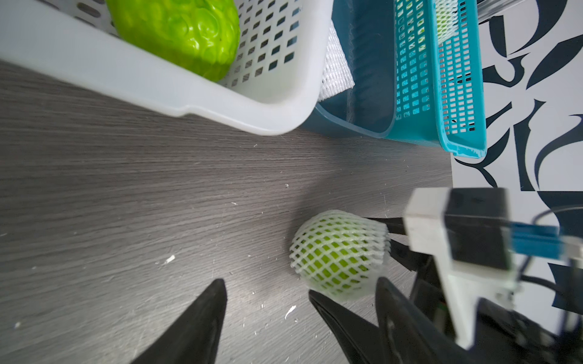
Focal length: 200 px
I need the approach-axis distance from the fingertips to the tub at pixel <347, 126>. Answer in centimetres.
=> 13.0
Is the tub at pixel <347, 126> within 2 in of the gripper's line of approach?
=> No.
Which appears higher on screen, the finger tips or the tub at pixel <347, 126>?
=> The tub at pixel <347, 126>.
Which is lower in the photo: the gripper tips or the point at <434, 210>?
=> The gripper tips.
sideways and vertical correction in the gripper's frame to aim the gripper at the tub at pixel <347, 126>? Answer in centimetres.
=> right by 4.8, up by 4.0
